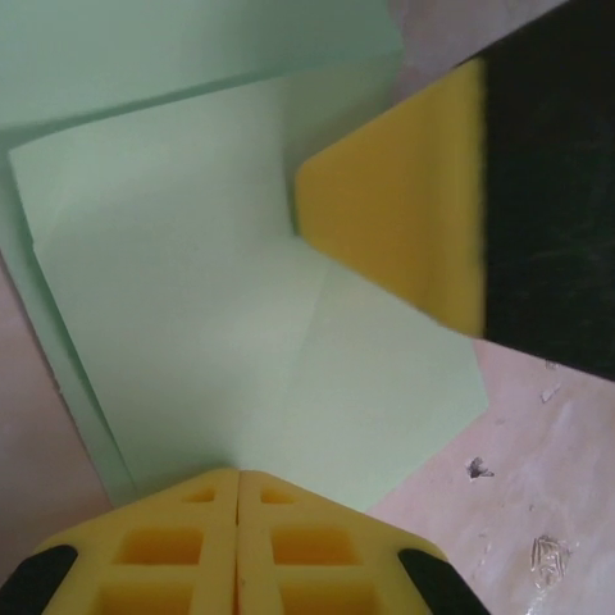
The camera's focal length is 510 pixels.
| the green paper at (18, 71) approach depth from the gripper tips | 0.021 metres |
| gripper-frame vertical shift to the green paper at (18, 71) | 0.071 metres up |
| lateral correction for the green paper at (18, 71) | left |
